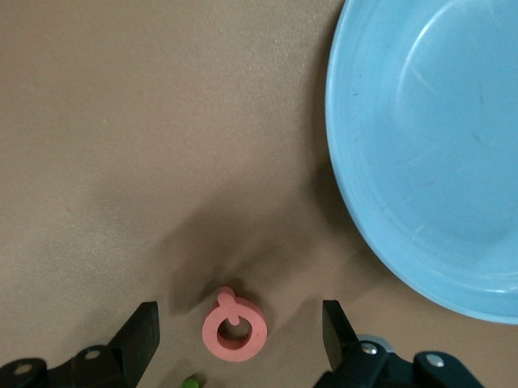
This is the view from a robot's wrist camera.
Lining the jaws up with the blue plate at (428, 162) requires a translation of 9.2 centimetres to the right and 7.7 centimetres up.
